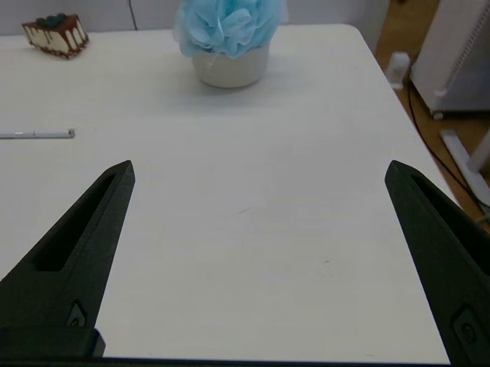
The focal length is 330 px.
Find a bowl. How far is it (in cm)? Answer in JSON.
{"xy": [230, 70], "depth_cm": 43.4}
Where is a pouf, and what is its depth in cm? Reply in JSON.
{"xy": [227, 24], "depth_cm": 36.9}
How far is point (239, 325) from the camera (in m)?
0.25
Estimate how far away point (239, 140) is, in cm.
39.4
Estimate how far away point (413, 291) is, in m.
0.26
